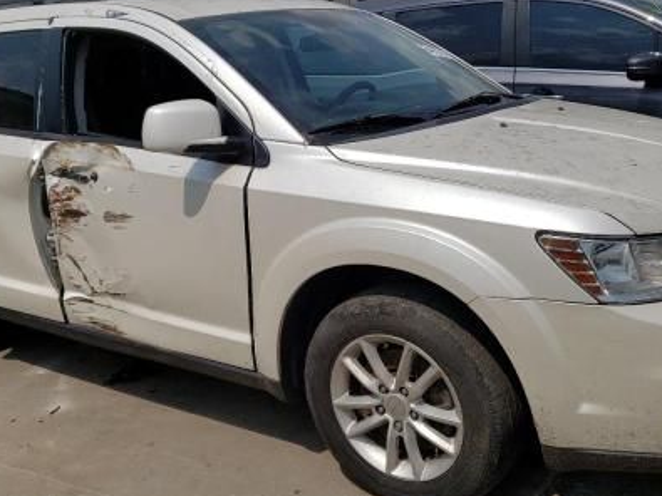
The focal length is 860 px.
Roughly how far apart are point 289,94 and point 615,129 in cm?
127

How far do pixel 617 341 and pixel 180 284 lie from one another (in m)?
1.64

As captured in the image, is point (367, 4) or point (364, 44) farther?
point (367, 4)

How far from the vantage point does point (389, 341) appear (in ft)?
9.24

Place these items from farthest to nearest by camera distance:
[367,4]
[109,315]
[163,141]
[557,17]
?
[367,4], [557,17], [109,315], [163,141]

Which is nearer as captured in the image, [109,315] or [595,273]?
[595,273]

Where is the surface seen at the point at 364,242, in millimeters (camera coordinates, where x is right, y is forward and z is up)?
(107, 2739, 19)

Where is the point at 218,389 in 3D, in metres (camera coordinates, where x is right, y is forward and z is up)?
(-0.53, 4.02, -0.66)

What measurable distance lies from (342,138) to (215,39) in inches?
27.7

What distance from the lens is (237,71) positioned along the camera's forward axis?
3.19 meters

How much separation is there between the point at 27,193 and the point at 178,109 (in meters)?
1.13

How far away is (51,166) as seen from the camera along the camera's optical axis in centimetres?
361

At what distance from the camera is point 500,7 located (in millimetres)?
6182

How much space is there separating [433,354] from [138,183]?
4.47ft

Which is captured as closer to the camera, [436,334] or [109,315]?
[436,334]

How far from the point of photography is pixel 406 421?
2.85 m

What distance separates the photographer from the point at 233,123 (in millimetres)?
3148

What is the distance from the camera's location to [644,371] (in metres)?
2.42

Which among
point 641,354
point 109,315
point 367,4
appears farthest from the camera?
point 367,4

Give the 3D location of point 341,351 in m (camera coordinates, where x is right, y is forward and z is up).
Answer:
(0.03, 2.91, -0.35)

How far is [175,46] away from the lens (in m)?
3.31

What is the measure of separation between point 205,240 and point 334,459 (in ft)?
3.19

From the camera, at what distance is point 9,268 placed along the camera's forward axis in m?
3.96
